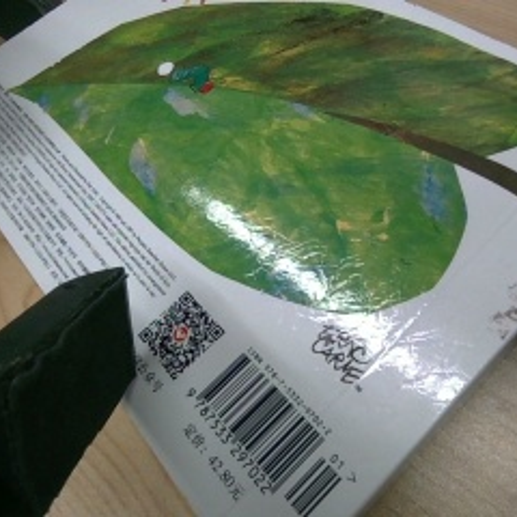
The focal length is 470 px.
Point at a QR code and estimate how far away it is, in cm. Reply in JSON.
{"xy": [182, 334], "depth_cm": 9.2}
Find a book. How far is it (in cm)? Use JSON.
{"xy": [345, 177], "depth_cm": 10.1}
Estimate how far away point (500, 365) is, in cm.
10.2
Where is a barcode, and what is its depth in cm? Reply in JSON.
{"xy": [276, 436], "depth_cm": 7.9}
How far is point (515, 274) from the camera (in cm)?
8.7
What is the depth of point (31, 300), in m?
0.137
